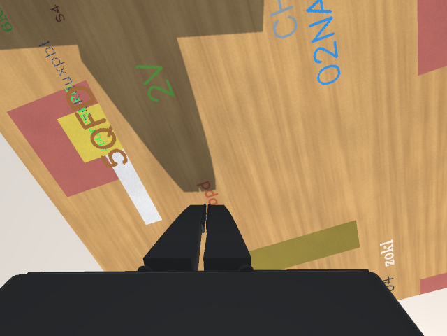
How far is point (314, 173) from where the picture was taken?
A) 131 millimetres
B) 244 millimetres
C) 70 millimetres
A
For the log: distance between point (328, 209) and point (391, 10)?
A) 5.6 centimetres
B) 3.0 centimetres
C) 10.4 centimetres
C
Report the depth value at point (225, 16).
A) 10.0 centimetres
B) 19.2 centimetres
A
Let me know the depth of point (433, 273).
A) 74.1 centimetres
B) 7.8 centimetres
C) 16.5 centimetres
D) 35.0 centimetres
C
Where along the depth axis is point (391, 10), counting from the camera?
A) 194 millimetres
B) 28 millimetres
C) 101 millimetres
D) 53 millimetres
C
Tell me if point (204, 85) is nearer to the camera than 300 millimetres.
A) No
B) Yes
B
